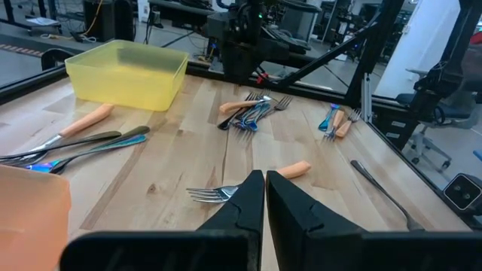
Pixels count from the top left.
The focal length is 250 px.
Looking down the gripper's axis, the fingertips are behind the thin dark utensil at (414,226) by 17 cm.
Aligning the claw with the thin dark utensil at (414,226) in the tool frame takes 22 cm to the right and 17 cm down.
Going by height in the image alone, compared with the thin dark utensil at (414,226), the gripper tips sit higher.
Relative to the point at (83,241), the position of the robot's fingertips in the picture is higher.
